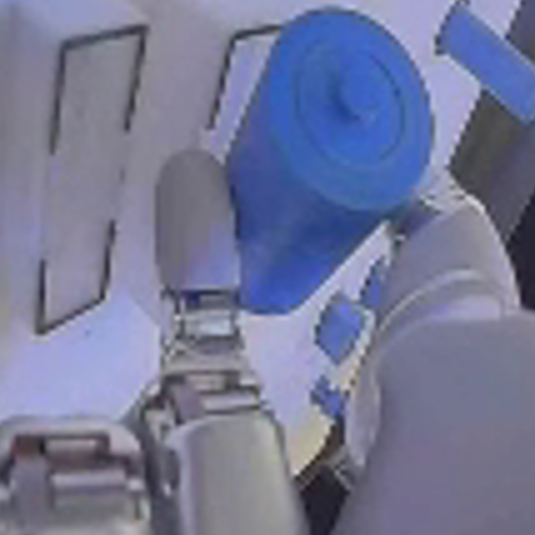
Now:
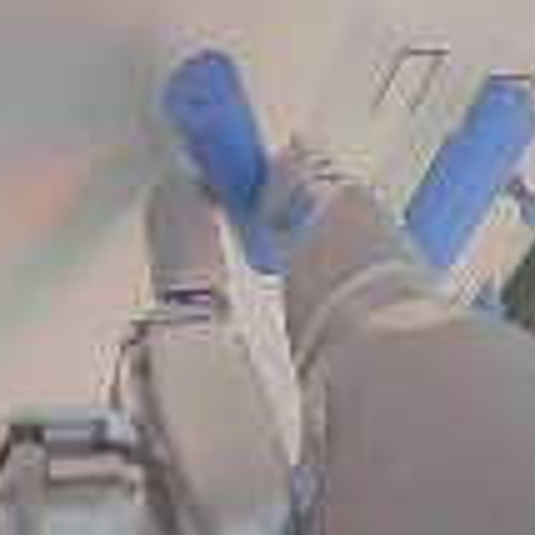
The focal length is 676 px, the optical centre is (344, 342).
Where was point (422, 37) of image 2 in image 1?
[136, 13]
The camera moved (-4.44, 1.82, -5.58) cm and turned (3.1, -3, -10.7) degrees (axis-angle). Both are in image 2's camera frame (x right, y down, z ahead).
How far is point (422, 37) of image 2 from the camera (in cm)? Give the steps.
In image 1: (136, 13)
Lens distortion: too large to triangulate
Estimated depth ≈ 17.6 cm
